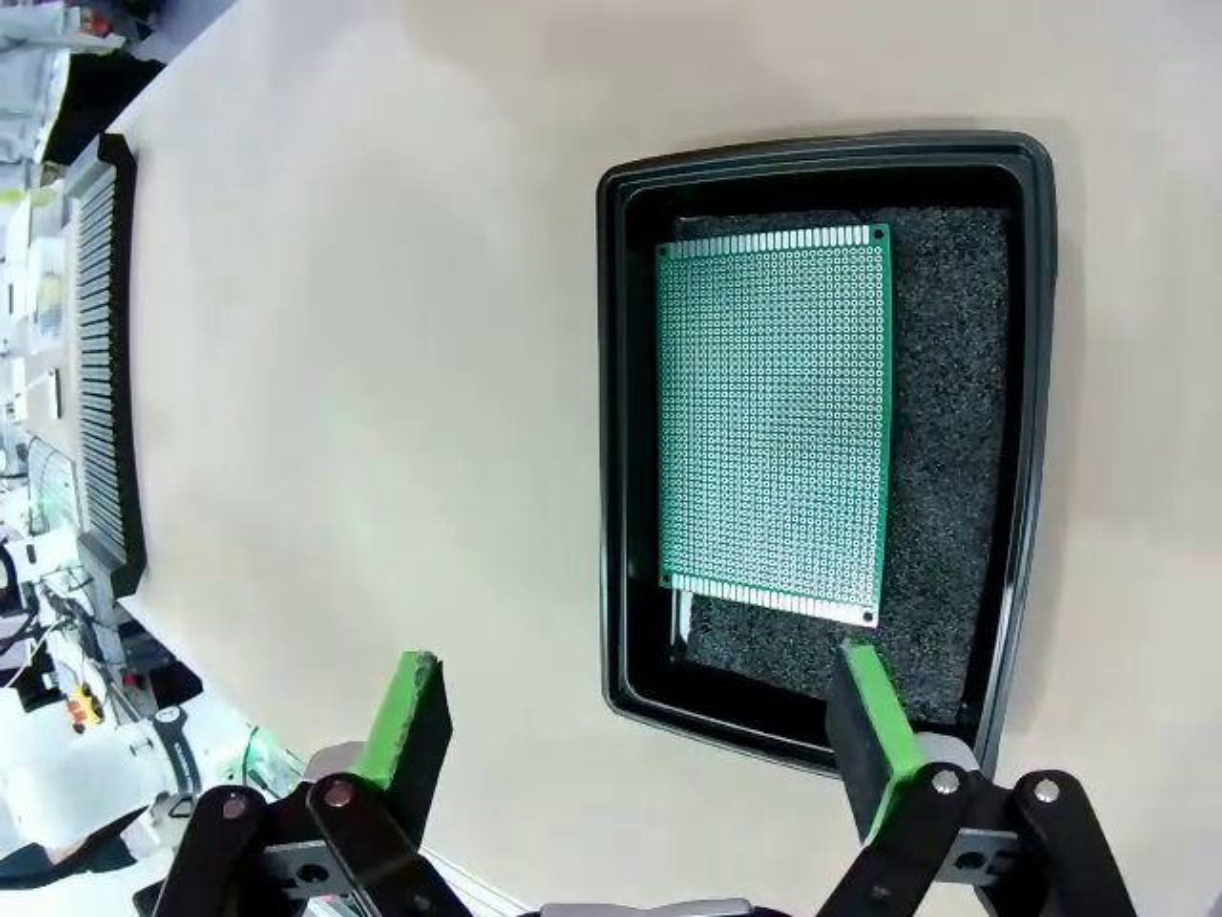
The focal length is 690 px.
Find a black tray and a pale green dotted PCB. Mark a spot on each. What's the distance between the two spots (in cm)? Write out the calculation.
Black tray: at (923, 167), depth ≈ 15.9 cm
Pale green dotted PCB: at (774, 319), depth ≈ 20.5 cm
Gap in the image plane ≈ 4.8 cm
Depth gap = 20.5 - 15.9 = 4.6 cm
Distance = √(gap in the image plane² + depth gap²) = √(4.8² + 4.6²) = 6.6 cm
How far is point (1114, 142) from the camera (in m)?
0.144
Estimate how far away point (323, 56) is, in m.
0.330
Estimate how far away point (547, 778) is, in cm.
31.2
